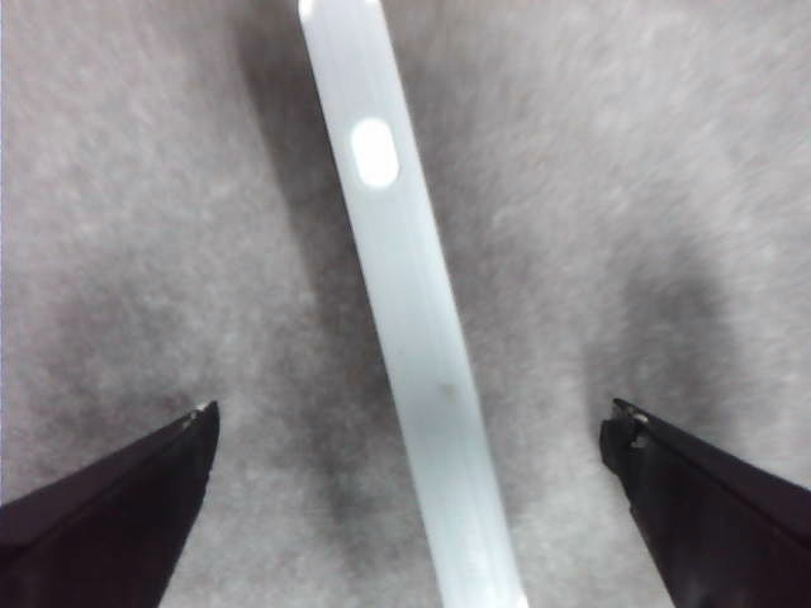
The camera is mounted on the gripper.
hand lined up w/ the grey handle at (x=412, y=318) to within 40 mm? Yes.
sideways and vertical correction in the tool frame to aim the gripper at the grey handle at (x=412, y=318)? 1 mm to the left, 23 mm up.
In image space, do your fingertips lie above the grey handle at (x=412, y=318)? No.
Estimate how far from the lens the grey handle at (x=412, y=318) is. 131 mm.
